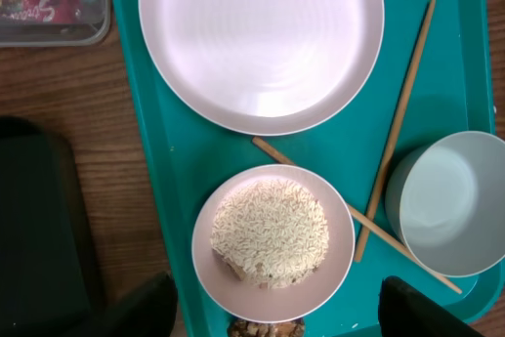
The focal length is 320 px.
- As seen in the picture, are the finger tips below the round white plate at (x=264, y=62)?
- Yes.
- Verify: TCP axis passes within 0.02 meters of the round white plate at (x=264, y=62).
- No.
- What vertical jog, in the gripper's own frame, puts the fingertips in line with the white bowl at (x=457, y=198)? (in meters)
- It's 0.078 meters down in the gripper's frame.
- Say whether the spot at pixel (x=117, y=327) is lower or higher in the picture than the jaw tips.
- In the picture, the spot at pixel (x=117, y=327) appears lower than the jaw tips.
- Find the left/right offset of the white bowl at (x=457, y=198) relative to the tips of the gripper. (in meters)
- Just about 0.169 meters right.
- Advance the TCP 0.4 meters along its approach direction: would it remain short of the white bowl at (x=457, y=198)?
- No.
